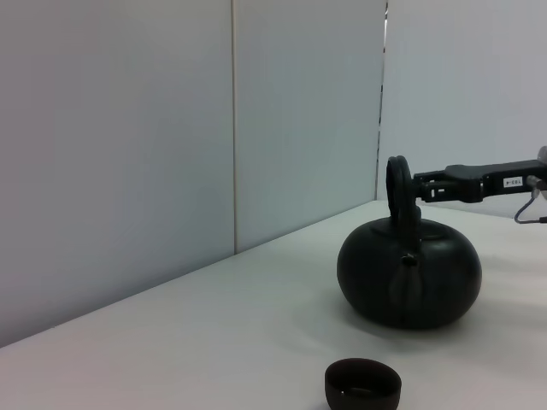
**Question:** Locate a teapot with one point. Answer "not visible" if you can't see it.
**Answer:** (410, 273)

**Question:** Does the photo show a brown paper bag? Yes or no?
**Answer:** No.

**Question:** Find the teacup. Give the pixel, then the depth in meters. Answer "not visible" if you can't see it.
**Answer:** (363, 385), 0.378 metres

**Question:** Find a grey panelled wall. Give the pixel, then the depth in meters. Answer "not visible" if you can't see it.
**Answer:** (172, 128), 0.576 metres

